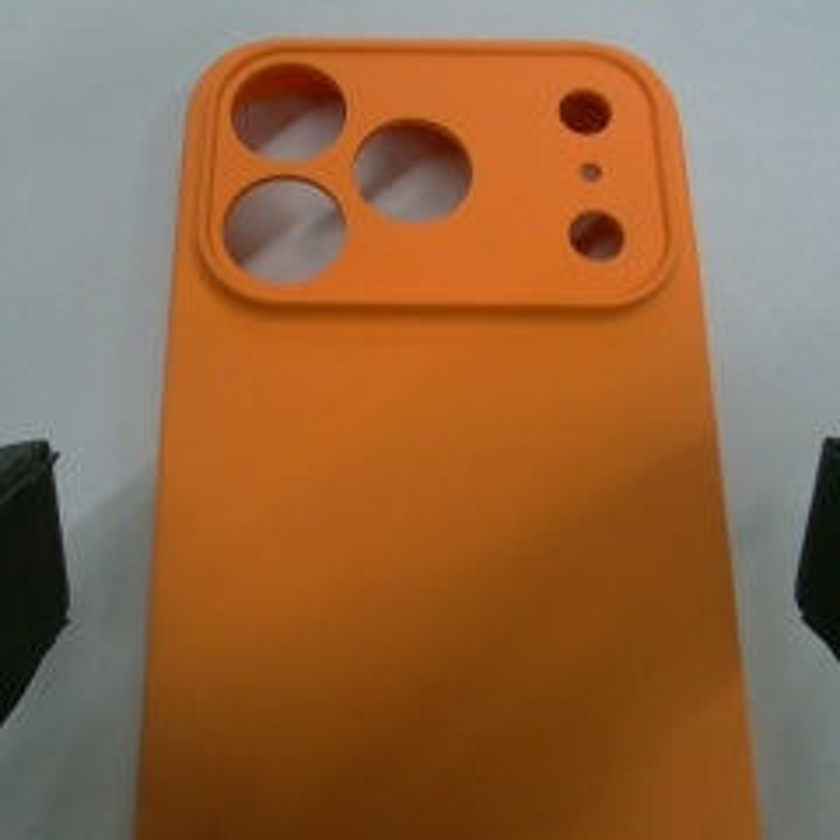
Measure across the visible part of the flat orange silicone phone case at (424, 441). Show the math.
True size ≈ 7.3 cm
Edge pixels: (162, 441), (715, 441)
Size in pixels = 715 − 162 = 553 px
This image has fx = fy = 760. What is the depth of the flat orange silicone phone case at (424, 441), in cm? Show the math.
Depth = focal length × true size ÷ size in pixels = 760 × 7.3 ÷ 553 = 10.0 cm
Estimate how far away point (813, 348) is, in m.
0.115
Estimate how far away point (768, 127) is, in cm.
12.4
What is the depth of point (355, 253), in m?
0.105
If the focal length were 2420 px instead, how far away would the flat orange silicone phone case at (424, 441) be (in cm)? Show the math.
Depth = focal length × true size ÷ size in pixels = 2420 × 7.3 ÷ 553 = 31.9 cm
